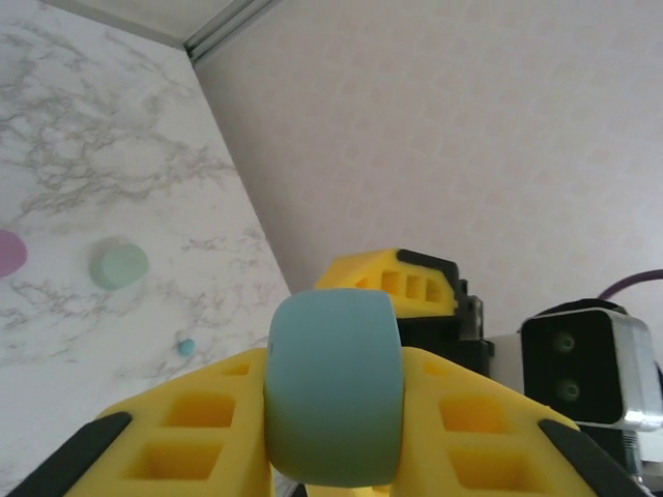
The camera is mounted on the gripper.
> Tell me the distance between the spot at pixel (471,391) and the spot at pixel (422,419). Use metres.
My estimate is 0.013m.
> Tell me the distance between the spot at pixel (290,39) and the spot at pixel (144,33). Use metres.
My estimate is 0.240m.
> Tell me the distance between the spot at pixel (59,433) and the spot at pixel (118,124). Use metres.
My estimate is 0.370m.
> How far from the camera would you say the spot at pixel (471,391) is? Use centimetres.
The spot at pixel (471,391) sits about 7.3cm away.
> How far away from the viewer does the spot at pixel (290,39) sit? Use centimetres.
About 71.1cm.
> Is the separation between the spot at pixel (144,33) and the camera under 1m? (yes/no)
Yes.
